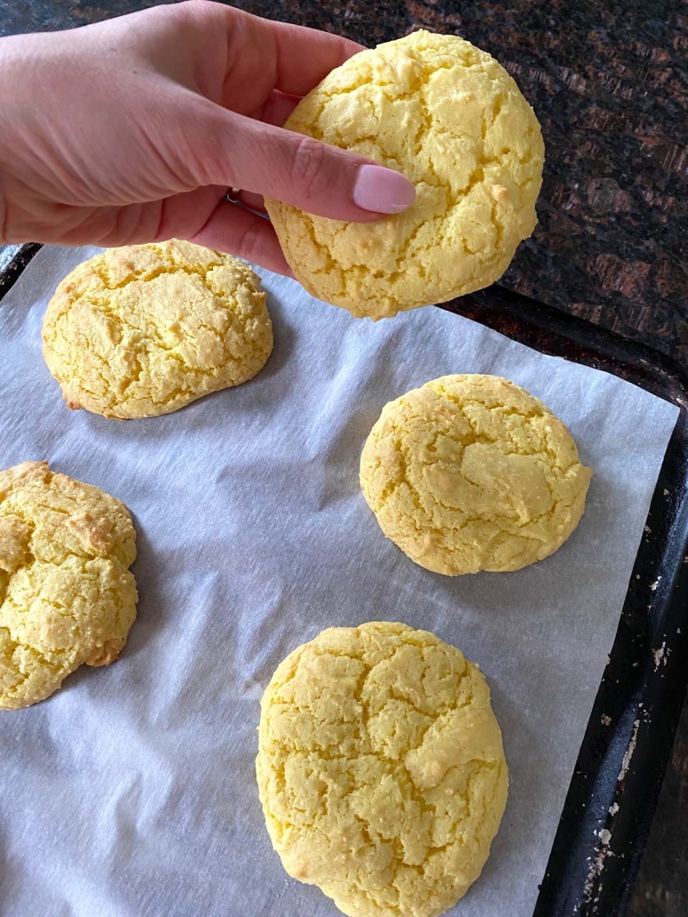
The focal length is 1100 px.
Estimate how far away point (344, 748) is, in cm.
38.7
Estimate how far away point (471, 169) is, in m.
0.35
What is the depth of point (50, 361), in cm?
47.5
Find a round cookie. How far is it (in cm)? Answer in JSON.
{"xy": [444, 163], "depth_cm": 34.9}
